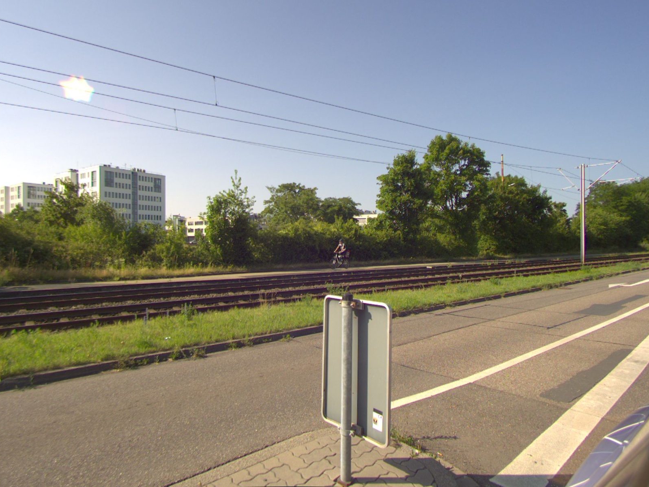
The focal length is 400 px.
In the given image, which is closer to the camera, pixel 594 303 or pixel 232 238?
pixel 594 303

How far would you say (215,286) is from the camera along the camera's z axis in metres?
15.4

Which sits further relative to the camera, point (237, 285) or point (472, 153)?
point (472, 153)

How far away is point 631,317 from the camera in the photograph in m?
8.68

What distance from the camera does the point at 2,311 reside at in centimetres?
993

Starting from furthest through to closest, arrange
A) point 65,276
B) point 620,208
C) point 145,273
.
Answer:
point 620,208
point 145,273
point 65,276

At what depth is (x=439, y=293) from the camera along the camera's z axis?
1181 cm

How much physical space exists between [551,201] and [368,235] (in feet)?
103

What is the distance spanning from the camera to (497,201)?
4050 cm

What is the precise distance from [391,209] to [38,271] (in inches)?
993

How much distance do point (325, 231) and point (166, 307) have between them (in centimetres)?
1960

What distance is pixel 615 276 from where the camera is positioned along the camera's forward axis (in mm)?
19154

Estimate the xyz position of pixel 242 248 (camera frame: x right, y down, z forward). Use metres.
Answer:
(-5.13, 0.31, 24.72)

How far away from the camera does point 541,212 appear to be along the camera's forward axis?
4922 centimetres

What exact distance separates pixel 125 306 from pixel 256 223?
17.2m

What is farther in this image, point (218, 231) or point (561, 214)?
point (561, 214)

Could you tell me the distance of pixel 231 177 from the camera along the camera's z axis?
78.7ft

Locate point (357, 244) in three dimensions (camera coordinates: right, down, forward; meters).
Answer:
(2.43, 0.09, 31.01)

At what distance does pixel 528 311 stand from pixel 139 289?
12452mm

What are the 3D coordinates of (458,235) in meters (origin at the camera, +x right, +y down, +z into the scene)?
(13.07, -0.73, 40.50)

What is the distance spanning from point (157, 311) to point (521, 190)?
42444mm

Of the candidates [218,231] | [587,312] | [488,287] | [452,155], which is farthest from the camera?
[452,155]

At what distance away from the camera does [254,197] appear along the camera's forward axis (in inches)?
991
